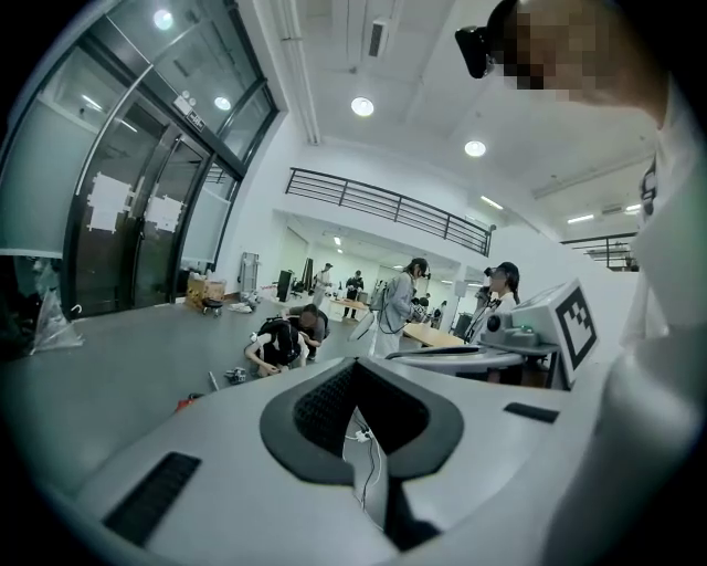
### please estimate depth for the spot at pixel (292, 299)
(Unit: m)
Around 5.790 m

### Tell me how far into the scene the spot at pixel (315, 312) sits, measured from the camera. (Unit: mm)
Around 1951 mm

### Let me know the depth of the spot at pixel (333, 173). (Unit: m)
Around 4.195 m

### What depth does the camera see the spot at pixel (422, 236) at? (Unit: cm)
Around 418.0 cm

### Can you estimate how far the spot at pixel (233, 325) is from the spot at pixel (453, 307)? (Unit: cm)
Around 477.4 cm

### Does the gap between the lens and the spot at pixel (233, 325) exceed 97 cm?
Yep

